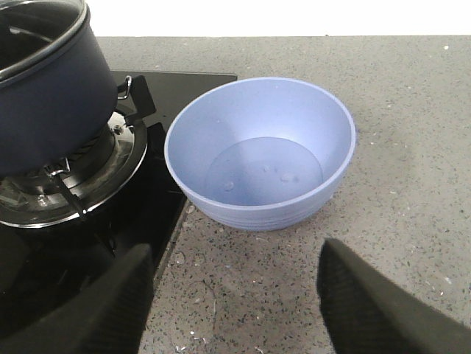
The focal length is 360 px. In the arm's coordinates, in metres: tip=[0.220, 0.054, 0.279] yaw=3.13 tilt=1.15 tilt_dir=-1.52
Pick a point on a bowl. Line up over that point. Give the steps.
Bowl: pixel (259, 150)
Going straight down, the gripper lands: below the image
Gap right in the image ≈ 0.004 m
Gap up in the image ≈ 0.197 m
Image right, in the arm's axes = (cos(yaw), sin(yaw)) = (cos(3.13), sin(3.13)) = (-1.000, 0.012)
Image up, in the arm's axes = (-sin(yaw), cos(yaw)) = (-0.012, -1.000)
Move = gap right * image right + gap up * image up = 0.004 * (-1.000, 0.012) + 0.197 * (-0.012, -1.000) = (-0.006, -0.197) m
Target = tip + move = (0.220, 0.054) + (-0.006, -0.197) = (0.214, -0.143) m
Distance to move = sqrt((-0.006)^2 + (-0.197)^2) = 0.197 m
Lined up already (within 0.02 m)? 0.197 >= 0.02, so no
